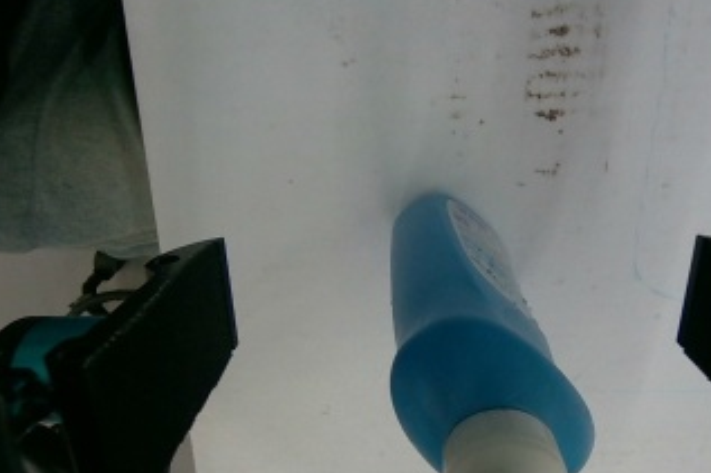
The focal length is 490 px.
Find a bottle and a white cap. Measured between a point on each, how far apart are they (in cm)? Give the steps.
Bottle: at (494, 418), depth ~ 12.6 cm
White cap: at (501, 451), depth ~ 11.7 cm
Difference across the image ~ 0.4 cm
Depth difference = 12.6 - 11.7 = 0.9 cm
Distance = sqrt(difference across the image**2 + depth difference**2) = sqrt(0.4**2 + 0.9**2) = 1.0 cm
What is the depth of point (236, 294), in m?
0.316
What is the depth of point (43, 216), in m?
0.388
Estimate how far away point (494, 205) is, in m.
0.298
